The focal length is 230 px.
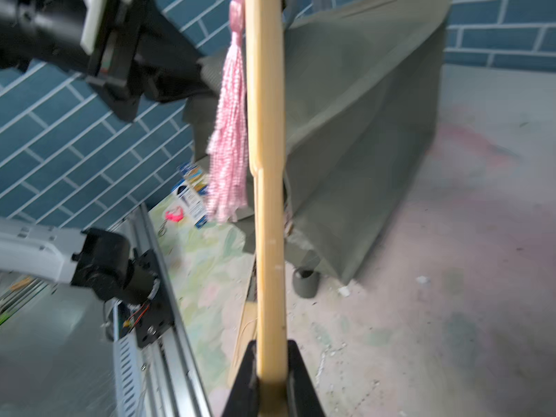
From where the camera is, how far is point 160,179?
0.654 meters

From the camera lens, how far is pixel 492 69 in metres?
0.459

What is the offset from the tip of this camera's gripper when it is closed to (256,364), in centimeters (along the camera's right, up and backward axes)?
(-0.2, 0.8, 2.3)

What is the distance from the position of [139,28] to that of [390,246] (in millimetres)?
353

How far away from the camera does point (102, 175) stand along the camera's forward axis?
22.48 inches

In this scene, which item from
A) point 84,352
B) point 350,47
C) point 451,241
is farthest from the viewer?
point 84,352

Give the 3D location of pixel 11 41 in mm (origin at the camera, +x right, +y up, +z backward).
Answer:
(-208, 121, -174)

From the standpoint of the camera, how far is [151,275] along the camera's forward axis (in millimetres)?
434

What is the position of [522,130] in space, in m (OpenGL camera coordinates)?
(0.359, 0.108, -0.368)

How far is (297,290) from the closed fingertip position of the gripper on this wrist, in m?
0.243

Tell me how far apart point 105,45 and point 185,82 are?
0.059 metres

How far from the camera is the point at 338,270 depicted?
292mm

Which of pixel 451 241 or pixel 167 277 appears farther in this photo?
pixel 167 277

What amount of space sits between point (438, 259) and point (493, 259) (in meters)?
0.053

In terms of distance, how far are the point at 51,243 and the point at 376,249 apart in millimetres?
455

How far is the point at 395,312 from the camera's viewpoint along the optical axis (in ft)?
0.938

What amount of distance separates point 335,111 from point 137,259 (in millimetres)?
508

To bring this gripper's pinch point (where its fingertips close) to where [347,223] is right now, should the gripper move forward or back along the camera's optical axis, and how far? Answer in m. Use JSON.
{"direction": "forward", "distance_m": 0.209}

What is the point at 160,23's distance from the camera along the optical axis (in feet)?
0.596

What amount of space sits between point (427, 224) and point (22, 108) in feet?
2.462

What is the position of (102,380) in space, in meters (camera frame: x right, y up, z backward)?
(-0.298, -0.272, -0.374)

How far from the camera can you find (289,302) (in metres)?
0.338

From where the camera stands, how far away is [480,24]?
473mm

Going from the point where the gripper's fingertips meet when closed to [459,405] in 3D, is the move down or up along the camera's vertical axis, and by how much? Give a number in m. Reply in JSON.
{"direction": "down", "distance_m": 0.119}

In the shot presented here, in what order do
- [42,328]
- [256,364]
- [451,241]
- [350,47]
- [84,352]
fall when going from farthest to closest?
[42,328] > [84,352] > [451,241] > [350,47] > [256,364]

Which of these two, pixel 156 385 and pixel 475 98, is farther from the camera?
pixel 475 98
